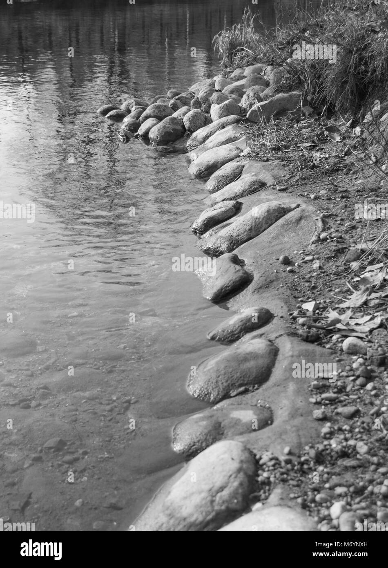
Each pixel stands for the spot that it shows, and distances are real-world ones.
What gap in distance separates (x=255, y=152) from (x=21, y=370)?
18.4 ft

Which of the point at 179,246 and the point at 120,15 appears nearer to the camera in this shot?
the point at 179,246

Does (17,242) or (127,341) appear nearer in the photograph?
(127,341)

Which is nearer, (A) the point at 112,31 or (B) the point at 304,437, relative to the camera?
(B) the point at 304,437

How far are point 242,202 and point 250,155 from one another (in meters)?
1.61

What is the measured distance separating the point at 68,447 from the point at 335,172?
5.28 meters

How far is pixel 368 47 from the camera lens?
8180 millimetres

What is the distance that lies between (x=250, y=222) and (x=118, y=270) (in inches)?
67.8

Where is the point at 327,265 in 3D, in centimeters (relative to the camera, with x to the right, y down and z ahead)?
(136, -19, 563)

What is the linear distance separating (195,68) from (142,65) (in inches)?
78.4

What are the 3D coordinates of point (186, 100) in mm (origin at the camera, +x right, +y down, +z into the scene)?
(-189, -4596, 13859)

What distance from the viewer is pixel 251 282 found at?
590cm

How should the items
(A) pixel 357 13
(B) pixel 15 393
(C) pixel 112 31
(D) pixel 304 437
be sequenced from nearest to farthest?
(D) pixel 304 437, (B) pixel 15 393, (A) pixel 357 13, (C) pixel 112 31

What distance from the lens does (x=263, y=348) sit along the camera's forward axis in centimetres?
459

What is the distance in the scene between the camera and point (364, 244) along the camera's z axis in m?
5.63

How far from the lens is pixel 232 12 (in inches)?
1406

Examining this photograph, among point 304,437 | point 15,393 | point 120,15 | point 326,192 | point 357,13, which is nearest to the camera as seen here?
point 304,437

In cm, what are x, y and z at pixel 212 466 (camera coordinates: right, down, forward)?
(12, 114, 346)

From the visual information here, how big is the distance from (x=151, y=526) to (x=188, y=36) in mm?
27278

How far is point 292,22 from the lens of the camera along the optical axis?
13.2 metres

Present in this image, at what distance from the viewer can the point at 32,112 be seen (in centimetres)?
1402

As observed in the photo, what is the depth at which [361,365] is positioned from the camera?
4.12m

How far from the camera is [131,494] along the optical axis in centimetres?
367
